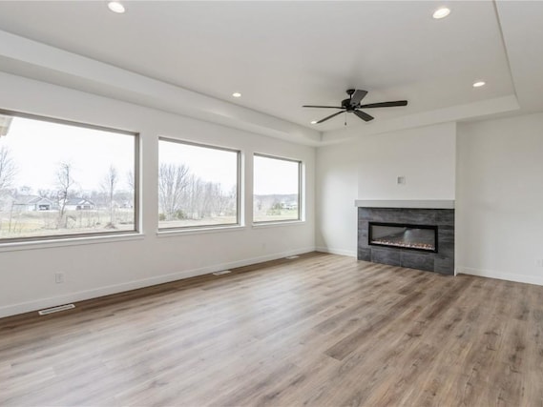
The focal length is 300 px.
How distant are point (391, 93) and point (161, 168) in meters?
3.68

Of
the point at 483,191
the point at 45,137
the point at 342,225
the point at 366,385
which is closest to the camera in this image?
the point at 366,385

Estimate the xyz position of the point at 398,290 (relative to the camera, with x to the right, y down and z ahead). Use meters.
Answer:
(1.83, 1.25, 4.30)

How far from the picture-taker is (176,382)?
2.07 m

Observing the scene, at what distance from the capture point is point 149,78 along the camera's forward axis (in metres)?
3.83

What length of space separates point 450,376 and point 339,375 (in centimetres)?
82

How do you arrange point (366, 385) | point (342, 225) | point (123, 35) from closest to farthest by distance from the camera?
point (366, 385) → point (123, 35) → point (342, 225)

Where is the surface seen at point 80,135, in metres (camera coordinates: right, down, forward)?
(-2.52, -0.89, 3.84)

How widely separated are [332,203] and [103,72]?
17.4ft

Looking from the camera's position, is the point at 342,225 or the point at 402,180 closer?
the point at 402,180

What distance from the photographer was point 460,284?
4661 mm

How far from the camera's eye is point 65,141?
12.2 ft

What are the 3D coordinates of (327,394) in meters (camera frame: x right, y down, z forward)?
(0.37, 1.27, 1.98)

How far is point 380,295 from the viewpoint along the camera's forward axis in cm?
403

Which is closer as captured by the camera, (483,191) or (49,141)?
(49,141)

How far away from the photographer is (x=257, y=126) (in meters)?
5.39

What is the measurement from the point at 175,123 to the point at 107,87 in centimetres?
121

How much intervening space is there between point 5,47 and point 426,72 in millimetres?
4549

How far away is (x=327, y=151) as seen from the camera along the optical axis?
23.8 feet

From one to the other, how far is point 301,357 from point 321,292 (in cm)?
179

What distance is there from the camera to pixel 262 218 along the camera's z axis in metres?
6.30

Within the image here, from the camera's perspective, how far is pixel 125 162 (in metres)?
4.27

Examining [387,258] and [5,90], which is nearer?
[5,90]
